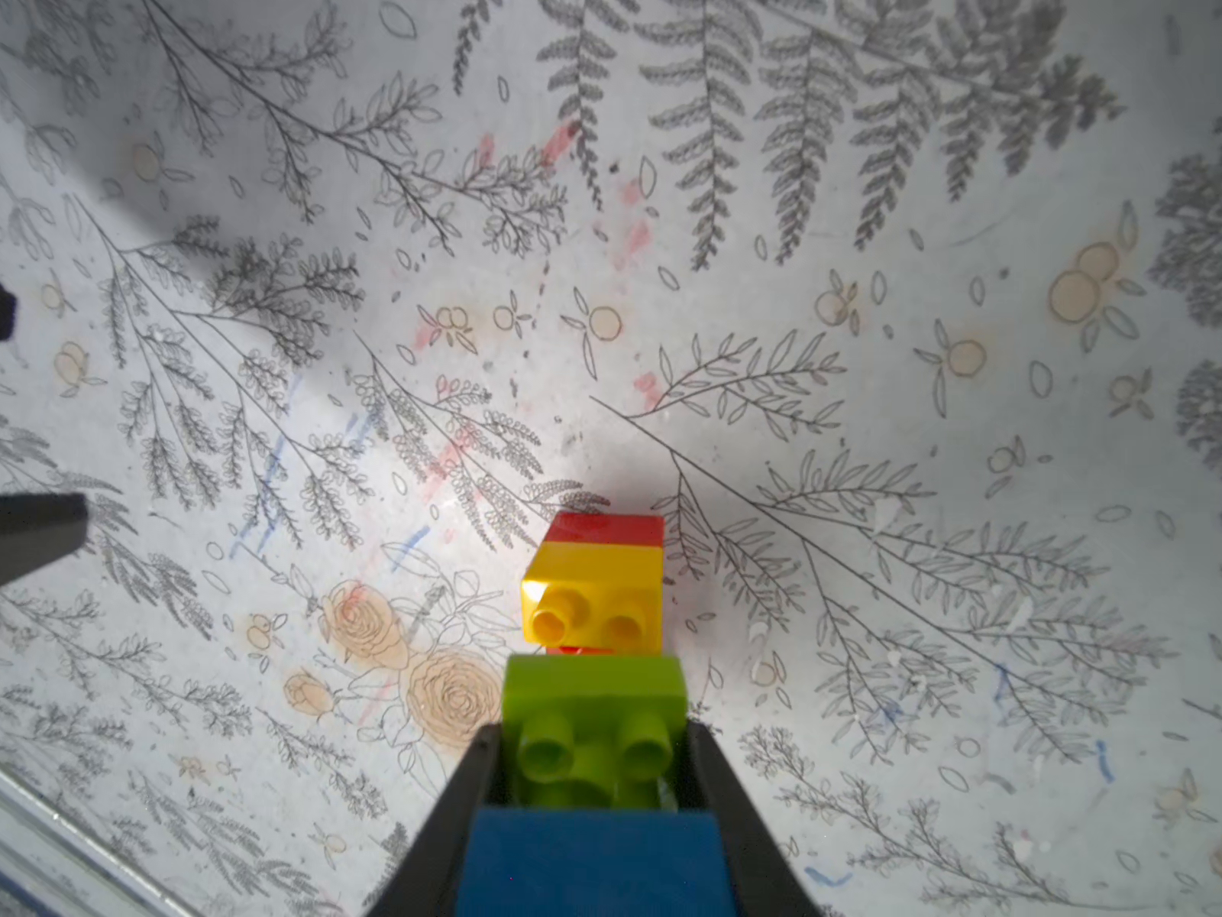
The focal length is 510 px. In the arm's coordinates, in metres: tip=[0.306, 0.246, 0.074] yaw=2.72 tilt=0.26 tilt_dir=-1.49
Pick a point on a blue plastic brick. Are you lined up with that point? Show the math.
Blue plastic brick: at (590, 861)
Spot straight below the gripper: (594, 751)
Offset right in the image ≈ 0.004 m
Offset up in the image ≈ 0.011 m (measured in the arm's xy plane; from this camera angle, the point appears below the landing spot)
Image right, in the arm's axes = (cos(yaw), sin(yaw)) = (cos(2.72), sin(2.72)) = (-0.912, 0.409)
Image up, in the arm's axes = (-sin(yaw), cos(yaw)) = (-0.409, -0.912)
Move = offset right × image right + offset up × image up = 0.004 × (-0.912, 0.409) + 0.011 × (-0.409, -0.912) = (-0.008, -0.008) m
Target = tip + move = (0.306, 0.246) + (-0.008, -0.008) = (0.298, 0.238) m
Distance to move = √((-0.008)² + (-0.008)²) = 0.011 m
Lined up (within 0.02 m)? 0.011 < 0.02, so yes
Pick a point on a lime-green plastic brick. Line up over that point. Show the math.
Lime-green plastic brick: at (590, 700)
Spot straight below the gripper: (594, 751)
Offset right in the image ≈ 0.000 m
Offset up in the image ≈ 0.014 m
Image right, in the arm's axes = (cos(yaw), sin(yaw)) = (cos(2.72), sin(2.72)) = (-0.912, 0.409)
Image up, in the arm's axes = (-sin(yaw), cos(yaw)) = (-0.409, -0.912)
Move = offset right × image right + offset up × image up = 0.000 × (-0.912, 0.409) + 0.014 × (-0.409, -0.912) = (-0.006, -0.013) m
Target = tip + move = (0.306, 0.246) + (-0.006, -0.013) = (0.300, 0.233) m
Distance to move = √((-0.006)² + (-0.013)²) = 0.014 m
Lined up before moving (within 0.02 m)? 0.014 < 0.02, so yes
